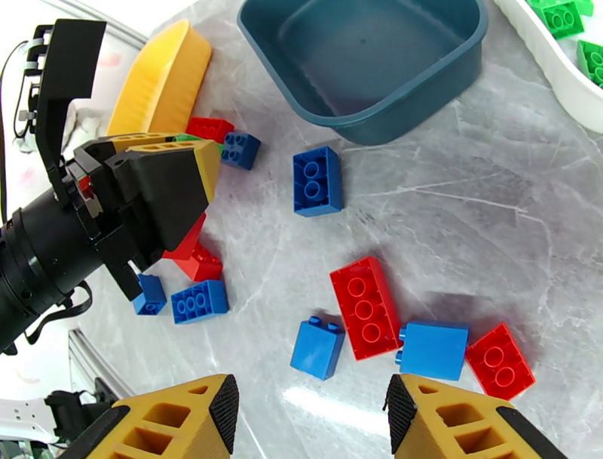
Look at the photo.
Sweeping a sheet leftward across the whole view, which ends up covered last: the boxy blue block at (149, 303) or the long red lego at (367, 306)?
the boxy blue block
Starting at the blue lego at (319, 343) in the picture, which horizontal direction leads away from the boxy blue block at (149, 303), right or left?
right
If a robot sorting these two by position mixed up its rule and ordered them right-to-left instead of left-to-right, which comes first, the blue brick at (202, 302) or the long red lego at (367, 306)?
the long red lego
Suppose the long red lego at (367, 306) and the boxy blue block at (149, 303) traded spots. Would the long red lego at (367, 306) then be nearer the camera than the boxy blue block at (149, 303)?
no
